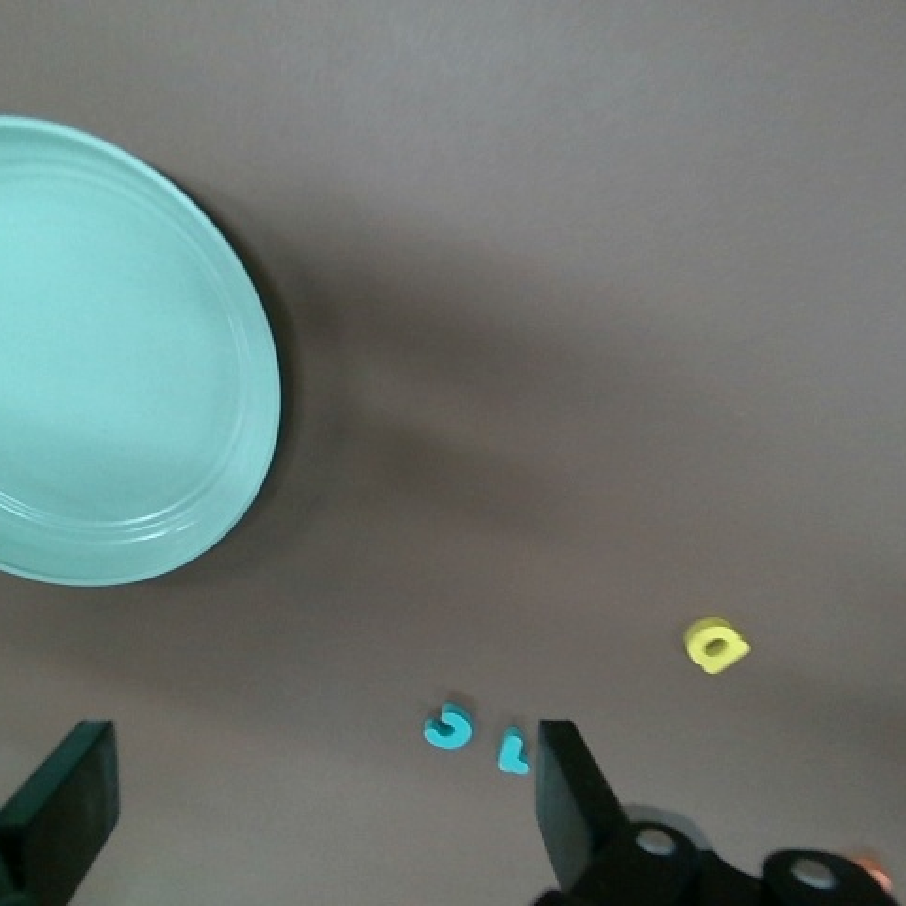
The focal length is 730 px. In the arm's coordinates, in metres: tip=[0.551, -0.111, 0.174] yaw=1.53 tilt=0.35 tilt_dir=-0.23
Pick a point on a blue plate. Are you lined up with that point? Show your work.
Blue plate: at (42, 353)
Spot straight below the gripper: (376, 432)
Error right in the image ≈ -0.146 m
Error up in the image ≈ 0.037 m
Image right, in the arm's axes = (cos(yaw), sin(yaw)) = (cos(1.53), sin(1.53)) = (0.041, 0.999)
Image up, in the arm's axes = (-sin(yaw), cos(yaw)) = (-0.999, 0.041)
Move = error right * image right + error up * image up = -0.146 * (0.041, 0.999) + 0.037 * (-0.999, 0.041) = (-0.043, -0.144) m
New position = tip + move = (0.551, -0.111) + (-0.043, -0.144) = (0.508, -0.255) m
Length of the move = sqrt((-0.043)^2 + (-0.144)^2) = 0.150 m
Lined up (within 0.02 m)? 0.150 >= 0.02, so no
